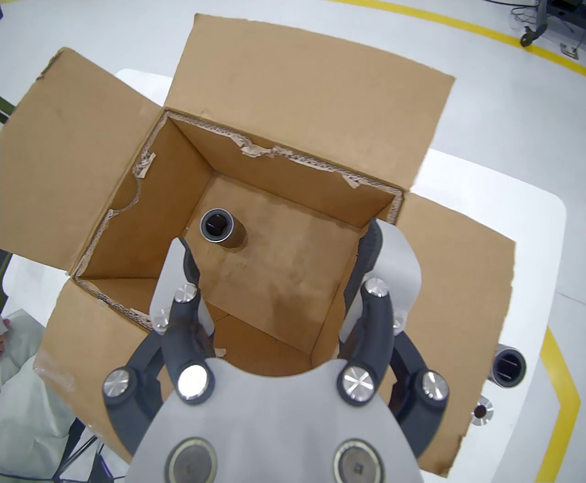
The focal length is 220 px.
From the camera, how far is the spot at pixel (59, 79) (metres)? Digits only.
0.209

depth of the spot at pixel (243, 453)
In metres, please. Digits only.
0.045

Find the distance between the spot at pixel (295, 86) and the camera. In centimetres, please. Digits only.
22.7

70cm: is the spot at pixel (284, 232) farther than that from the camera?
No.

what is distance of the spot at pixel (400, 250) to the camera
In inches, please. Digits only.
3.5

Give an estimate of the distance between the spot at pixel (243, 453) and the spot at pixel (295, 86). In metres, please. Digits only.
0.274

